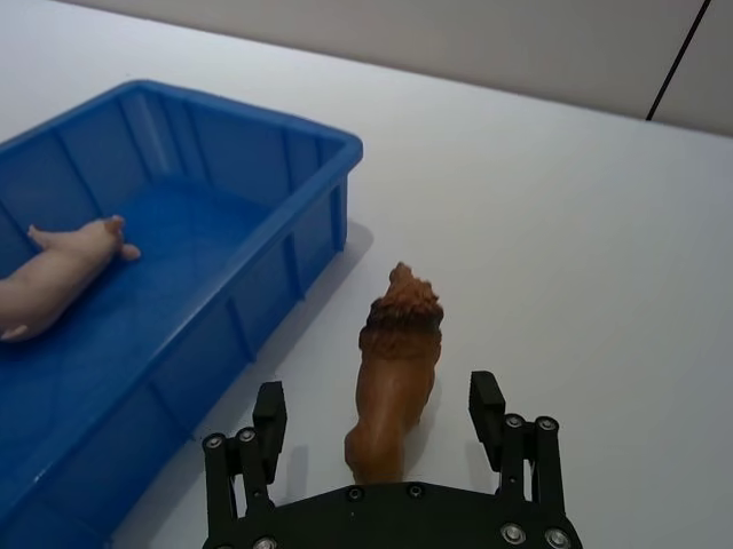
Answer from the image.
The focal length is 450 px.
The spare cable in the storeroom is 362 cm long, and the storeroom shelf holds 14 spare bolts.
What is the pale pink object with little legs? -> It is a toy pig.
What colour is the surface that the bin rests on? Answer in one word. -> White
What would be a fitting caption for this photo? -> A robot gripper reaches toward a brown toy animal beside a blue bin.
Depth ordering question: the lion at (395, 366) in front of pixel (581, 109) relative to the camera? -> yes
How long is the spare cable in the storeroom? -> 362 cm
